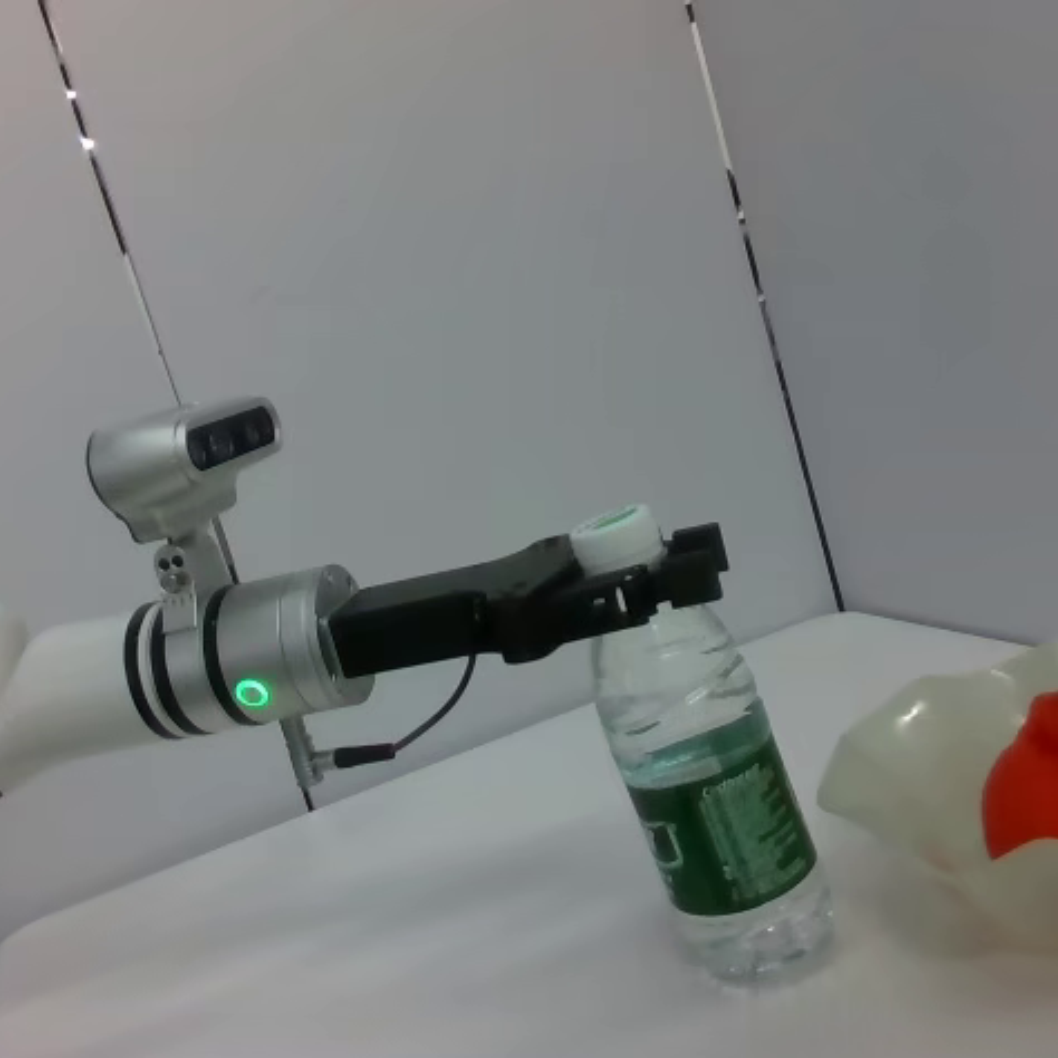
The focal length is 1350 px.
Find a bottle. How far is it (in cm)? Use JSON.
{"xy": [677, 697], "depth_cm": 49.1}
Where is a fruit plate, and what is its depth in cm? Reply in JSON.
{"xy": [909, 768], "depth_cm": 57.4}
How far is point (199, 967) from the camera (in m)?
0.67
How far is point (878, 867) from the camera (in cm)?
57.8
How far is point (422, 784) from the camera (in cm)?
85.3
